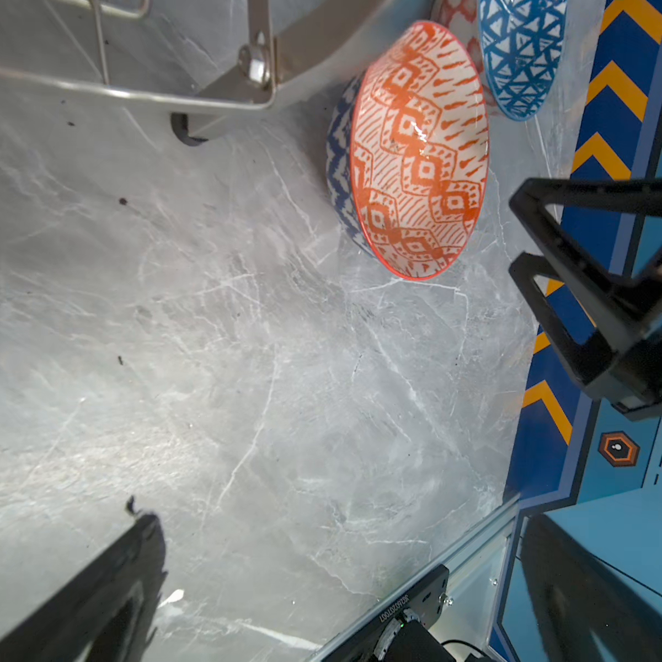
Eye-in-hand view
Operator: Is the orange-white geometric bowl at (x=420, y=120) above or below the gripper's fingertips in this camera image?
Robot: The orange-white geometric bowl at (x=420, y=120) appears above the gripper's fingertips in the camera image.
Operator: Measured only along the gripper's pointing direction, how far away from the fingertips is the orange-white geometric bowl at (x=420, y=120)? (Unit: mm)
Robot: 203 millimetres forward.
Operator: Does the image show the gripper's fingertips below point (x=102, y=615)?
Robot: No.
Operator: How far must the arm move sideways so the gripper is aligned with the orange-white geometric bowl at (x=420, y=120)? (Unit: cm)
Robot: Looks like 5.1 centimetres to the right.
